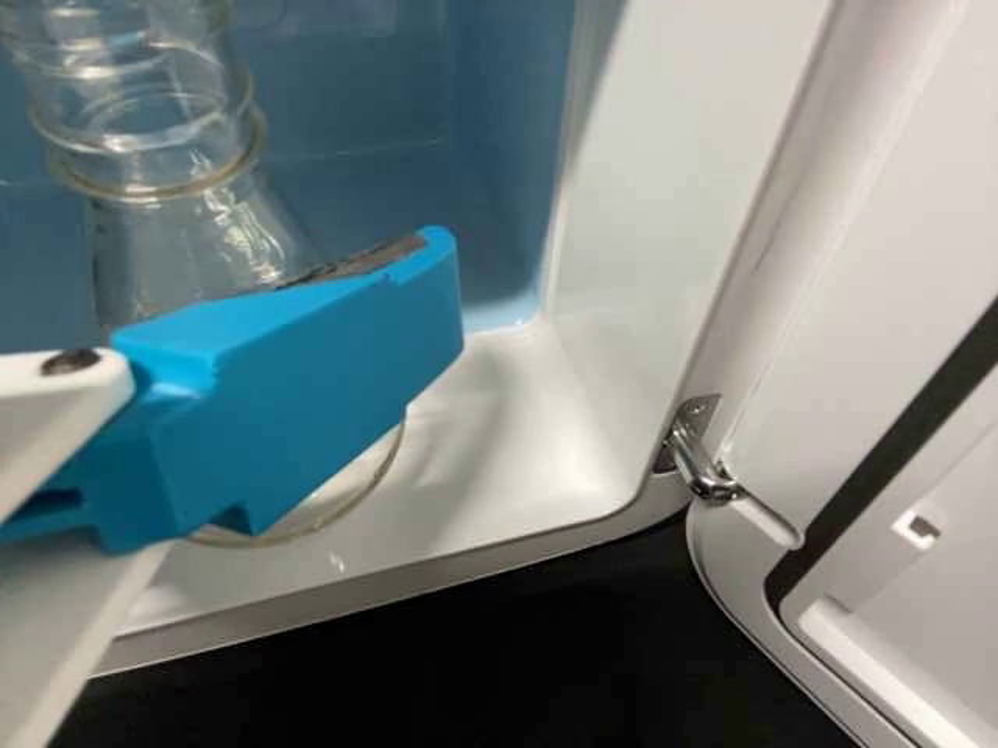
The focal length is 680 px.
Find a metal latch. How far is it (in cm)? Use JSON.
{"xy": [683, 452], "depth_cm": 17.3}
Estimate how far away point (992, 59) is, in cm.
9.7
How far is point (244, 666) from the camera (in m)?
0.181
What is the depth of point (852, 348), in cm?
13.1
